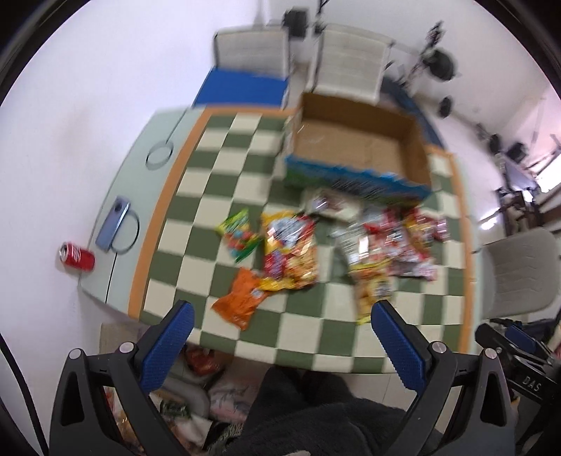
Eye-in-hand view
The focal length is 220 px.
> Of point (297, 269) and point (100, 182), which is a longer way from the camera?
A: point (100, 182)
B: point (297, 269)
A: point (100, 182)
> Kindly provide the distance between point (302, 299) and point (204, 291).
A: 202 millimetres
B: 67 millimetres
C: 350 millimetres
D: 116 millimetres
A: 202 millimetres
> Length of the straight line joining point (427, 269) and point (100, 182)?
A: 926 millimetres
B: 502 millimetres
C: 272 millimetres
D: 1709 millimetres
A: 926 millimetres
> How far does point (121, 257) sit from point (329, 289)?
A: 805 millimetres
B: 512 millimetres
B: 512 millimetres
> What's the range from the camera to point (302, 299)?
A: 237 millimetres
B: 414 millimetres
B: 414 millimetres
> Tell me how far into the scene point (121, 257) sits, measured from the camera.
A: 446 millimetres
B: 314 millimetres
A: 446 millimetres
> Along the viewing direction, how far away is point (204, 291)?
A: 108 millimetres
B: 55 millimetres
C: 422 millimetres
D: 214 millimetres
C: 422 millimetres
